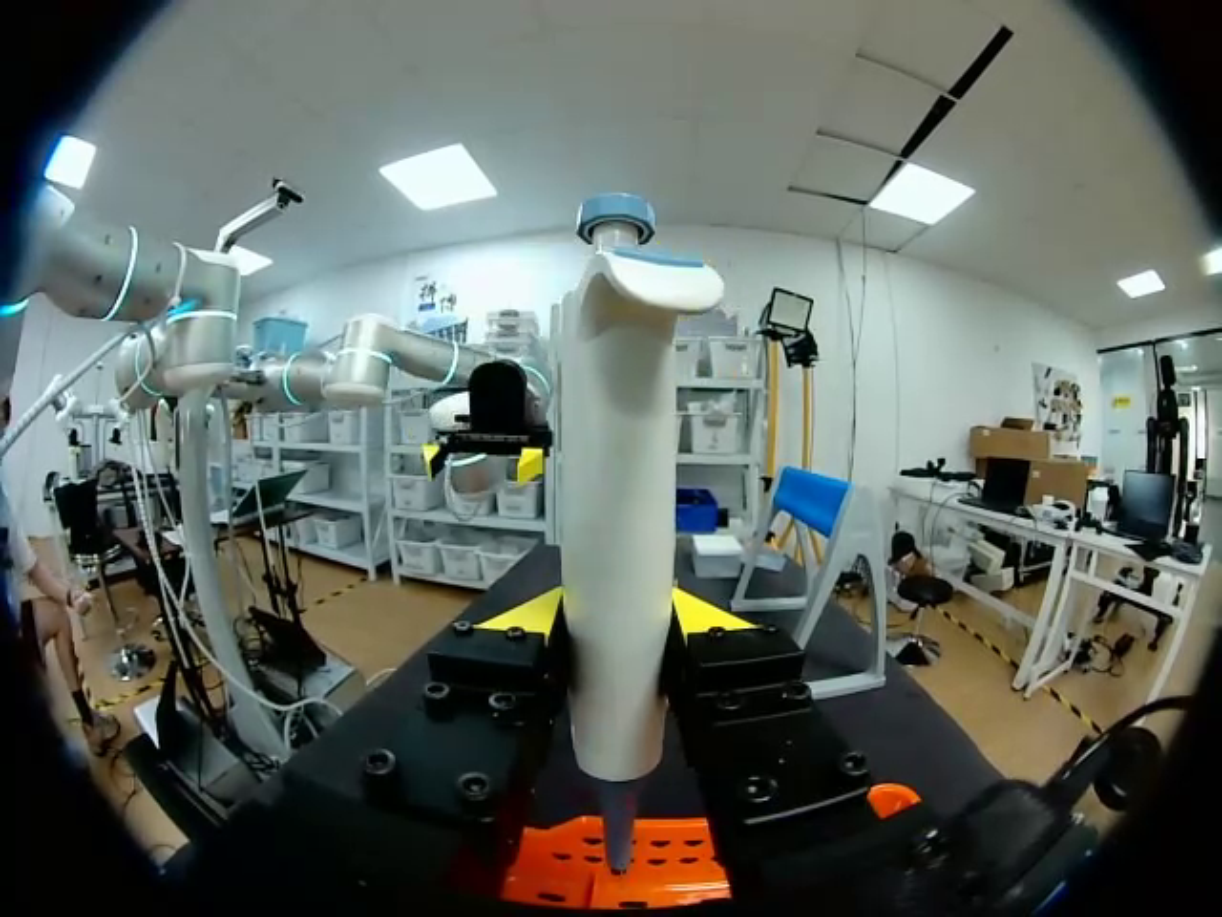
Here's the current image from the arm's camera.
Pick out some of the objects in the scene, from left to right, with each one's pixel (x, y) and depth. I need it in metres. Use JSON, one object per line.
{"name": "white storage bin", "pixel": [296, 428], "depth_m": 2.474}
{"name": "white storage bin", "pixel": [333, 532], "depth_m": 2.511}
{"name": "white storage bin", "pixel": [344, 426], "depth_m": 2.375}
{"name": "white storage bin", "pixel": [415, 491], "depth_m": 2.334}
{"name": "white storage bin", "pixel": [415, 425], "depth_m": 2.388}
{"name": "white storage bin", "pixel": [459, 553], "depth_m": 2.292}
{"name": "white storage bin", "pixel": [501, 554], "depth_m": 2.271}
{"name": "white storage bin", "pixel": [686, 350], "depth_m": 2.203}
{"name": "white storage bin", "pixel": [713, 432], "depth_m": 2.149}
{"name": "white storage bin", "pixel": [715, 556], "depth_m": 0.847}
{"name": "white storage bin", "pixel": [730, 358], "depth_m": 2.147}
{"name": "blue and white stool", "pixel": [844, 512], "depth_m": 0.375}
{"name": "black stool", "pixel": [915, 648], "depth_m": 1.421}

